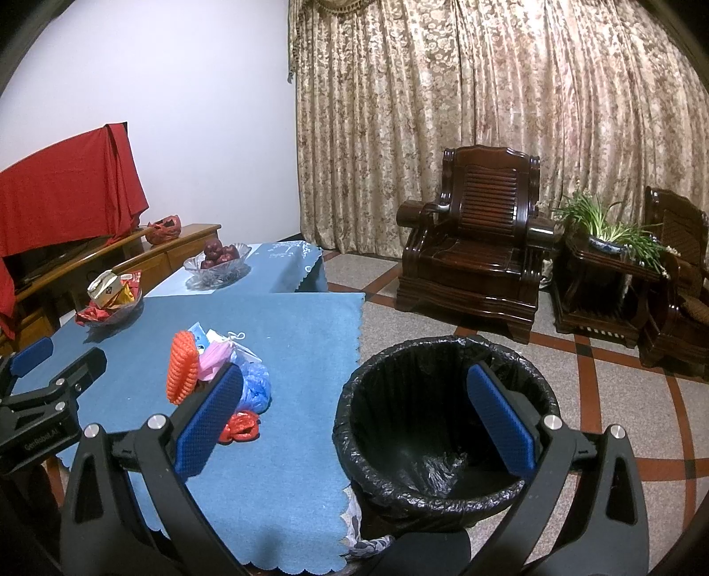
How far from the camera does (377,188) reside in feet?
7.452

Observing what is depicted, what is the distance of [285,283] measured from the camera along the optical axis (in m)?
0.957

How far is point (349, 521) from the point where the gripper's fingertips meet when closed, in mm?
258

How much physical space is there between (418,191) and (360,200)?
1.824ft

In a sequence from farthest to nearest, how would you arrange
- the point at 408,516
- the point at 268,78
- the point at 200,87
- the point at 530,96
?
the point at 268,78 → the point at 200,87 → the point at 530,96 → the point at 408,516

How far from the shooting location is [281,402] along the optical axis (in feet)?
1.370

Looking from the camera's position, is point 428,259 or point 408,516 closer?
point 408,516

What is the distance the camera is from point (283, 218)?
261.5 cm

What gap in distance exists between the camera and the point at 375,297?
5.890ft

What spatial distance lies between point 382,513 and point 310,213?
108.81 inches

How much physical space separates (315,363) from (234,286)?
504 millimetres

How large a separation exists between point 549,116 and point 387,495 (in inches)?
85.45

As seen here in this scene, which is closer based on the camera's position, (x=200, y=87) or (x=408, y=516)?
(x=408, y=516)

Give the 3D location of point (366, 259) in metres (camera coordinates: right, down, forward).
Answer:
(0.096, -0.274, 2.446)

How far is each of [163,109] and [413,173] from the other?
6.749 ft

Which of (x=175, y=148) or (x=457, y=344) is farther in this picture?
(x=175, y=148)

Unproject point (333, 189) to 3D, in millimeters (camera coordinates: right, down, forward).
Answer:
(-214, -973, 2496)

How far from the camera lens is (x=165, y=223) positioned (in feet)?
4.449

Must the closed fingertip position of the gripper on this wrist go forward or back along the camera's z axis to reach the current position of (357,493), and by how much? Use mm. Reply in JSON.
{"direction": "forward", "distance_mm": 149}

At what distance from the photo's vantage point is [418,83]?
163.6 centimetres

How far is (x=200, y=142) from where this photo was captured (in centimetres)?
163.5

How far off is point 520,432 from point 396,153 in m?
2.338

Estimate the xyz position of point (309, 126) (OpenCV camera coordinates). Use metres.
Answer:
(-0.463, -1.641, 2.351)

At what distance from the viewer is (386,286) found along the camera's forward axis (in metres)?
1.926

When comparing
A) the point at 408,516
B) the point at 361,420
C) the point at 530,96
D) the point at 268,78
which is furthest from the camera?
the point at 268,78

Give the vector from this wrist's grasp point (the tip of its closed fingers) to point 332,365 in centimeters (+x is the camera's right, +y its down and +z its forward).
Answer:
(-4.5, 10.6, 36.8)

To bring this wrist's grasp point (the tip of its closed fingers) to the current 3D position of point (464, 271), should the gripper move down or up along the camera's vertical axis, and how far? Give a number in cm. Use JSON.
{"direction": "up", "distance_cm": 12.9}
